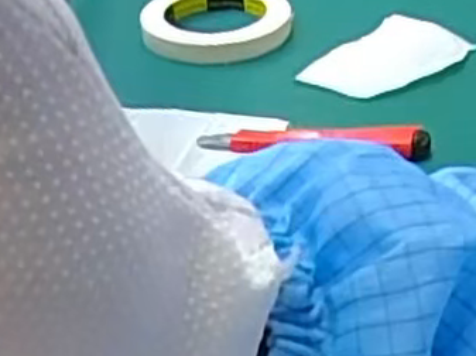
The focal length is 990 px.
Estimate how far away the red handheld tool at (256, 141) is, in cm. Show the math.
Opposite edges: (197, 142), (431, 142)
Physical size parallel to the image plane ≈ 13.7 cm
Size in pixels = 431 - 197 = 234 px
Distance from the camera = focal length × physical size / size in pixels = 990 × 13.7 / 234 = 58.0 cm
